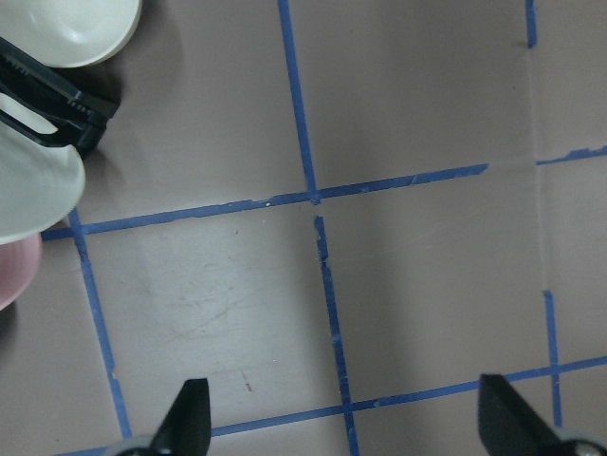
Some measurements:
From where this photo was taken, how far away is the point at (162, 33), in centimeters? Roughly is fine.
42 cm
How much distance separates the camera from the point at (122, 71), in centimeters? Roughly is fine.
42 cm
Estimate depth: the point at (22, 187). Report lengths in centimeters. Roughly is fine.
37 cm
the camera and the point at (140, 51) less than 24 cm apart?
no
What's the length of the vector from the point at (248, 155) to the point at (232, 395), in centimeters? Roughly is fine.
26 cm
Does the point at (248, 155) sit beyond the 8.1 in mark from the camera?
yes
